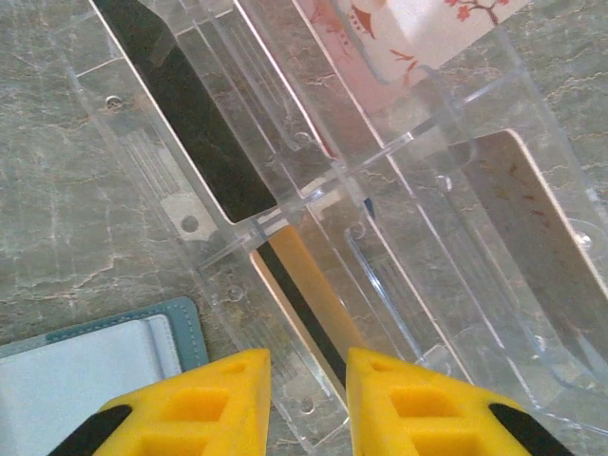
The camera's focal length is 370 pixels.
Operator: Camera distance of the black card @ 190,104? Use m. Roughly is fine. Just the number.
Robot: 0.17
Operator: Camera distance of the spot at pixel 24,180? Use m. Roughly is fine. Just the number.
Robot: 0.15
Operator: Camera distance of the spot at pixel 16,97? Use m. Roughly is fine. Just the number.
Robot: 0.15
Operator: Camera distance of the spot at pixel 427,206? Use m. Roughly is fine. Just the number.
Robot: 0.19
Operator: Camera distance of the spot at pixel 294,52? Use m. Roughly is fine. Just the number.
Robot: 0.18
